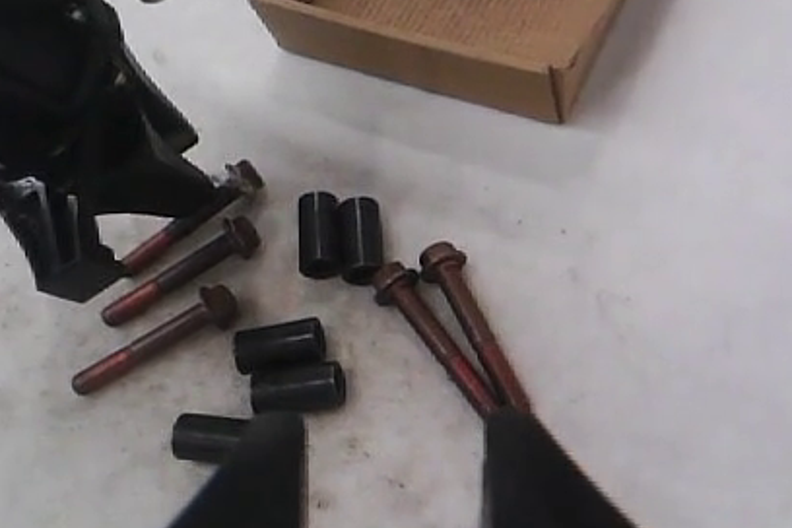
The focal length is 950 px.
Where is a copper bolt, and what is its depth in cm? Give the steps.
Position in the image: (220, 307)
Opposite edges: (90, 393), (233, 296)
Apparent span = √((233 − 90)² + (393 − 296)²) = 173 px
Physical span ≈ 7.2 cm
Depth = focal length × physical span / apparent span = 950 × 7.2 / 173 = 39.5 cm
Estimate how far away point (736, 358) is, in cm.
34.4
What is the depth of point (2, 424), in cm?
40.2
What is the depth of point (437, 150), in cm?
42.0
